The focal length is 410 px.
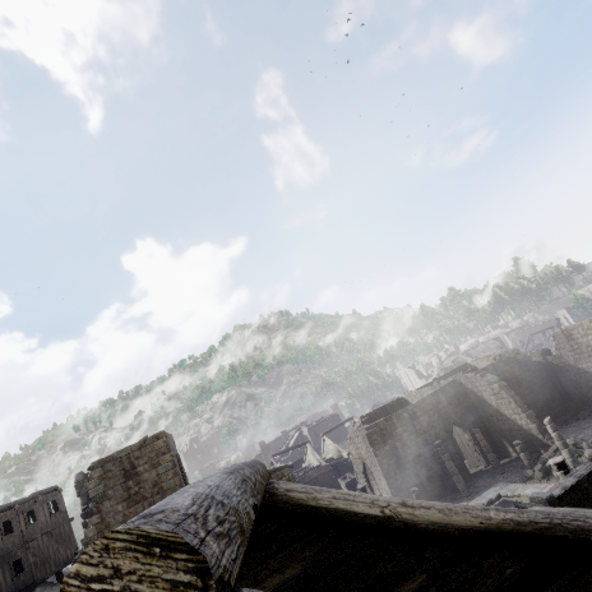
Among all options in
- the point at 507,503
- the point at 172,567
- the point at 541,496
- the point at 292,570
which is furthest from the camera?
the point at 507,503

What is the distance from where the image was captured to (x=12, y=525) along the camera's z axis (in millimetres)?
29714

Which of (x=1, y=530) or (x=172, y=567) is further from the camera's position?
(x=1, y=530)

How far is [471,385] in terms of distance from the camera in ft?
118

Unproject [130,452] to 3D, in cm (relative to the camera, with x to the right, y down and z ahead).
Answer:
(-910, 851, 2236)

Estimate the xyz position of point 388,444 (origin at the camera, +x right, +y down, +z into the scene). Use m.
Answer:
(7.20, 11.71, 33.56)

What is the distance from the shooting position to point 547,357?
39.9 metres

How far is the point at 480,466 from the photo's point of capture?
3548 centimetres

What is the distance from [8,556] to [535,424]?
3852 cm

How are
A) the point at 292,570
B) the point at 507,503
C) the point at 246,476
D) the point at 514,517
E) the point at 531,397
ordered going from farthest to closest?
1. the point at 531,397
2. the point at 507,503
3. the point at 514,517
4. the point at 292,570
5. the point at 246,476

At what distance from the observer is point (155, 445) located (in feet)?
74.4

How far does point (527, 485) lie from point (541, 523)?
25963 mm

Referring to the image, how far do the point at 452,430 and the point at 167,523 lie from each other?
38.2 m

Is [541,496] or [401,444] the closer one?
[541,496]

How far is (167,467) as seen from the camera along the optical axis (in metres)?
22.5

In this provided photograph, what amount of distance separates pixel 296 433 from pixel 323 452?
14.0 m

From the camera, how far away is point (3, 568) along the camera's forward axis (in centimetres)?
2778

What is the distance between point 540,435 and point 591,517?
29.9 m

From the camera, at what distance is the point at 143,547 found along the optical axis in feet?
3.69

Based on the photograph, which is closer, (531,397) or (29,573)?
(29,573)

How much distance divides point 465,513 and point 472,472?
33895 mm

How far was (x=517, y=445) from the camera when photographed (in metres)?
29.4

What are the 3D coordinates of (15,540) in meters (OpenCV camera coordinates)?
(-20.35, 17.63, 29.50)
